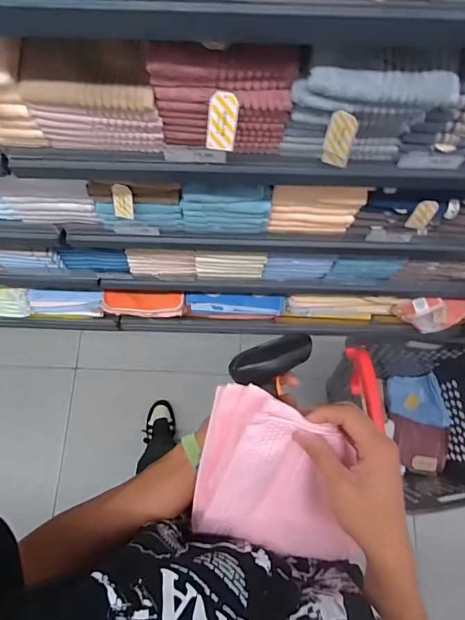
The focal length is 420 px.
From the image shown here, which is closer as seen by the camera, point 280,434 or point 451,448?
point 280,434

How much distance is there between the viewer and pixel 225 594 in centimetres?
32.1

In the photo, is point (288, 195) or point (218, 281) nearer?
point (288, 195)

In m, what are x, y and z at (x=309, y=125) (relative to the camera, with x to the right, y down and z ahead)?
(0.117, -0.283, 0.649)

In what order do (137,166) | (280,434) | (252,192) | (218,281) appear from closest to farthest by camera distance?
(280,434)
(137,166)
(252,192)
(218,281)

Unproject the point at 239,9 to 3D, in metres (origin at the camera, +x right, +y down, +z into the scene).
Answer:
(0.007, -0.337, 0.476)

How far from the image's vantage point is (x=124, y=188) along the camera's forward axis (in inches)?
32.76

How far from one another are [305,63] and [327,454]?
489 millimetres

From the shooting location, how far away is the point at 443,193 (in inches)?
31.92

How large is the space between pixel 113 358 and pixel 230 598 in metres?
2.035

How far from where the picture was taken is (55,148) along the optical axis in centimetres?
72.5

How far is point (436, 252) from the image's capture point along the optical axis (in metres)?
1.034

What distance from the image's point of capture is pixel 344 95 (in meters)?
0.554

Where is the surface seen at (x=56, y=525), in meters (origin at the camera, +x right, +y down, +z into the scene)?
(-0.172, 0.211, 0.415)

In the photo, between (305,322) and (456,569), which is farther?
(456,569)

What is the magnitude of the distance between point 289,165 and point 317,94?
0.586ft

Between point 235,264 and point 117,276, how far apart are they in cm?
35.4

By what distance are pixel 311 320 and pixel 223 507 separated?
1059 mm

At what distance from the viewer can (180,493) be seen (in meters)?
0.458

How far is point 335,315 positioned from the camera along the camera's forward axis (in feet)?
4.689

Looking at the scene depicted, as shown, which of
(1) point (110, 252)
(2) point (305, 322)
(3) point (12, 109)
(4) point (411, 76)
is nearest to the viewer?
(4) point (411, 76)

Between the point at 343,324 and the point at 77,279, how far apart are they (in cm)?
87.4

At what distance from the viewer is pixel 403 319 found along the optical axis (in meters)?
1.394
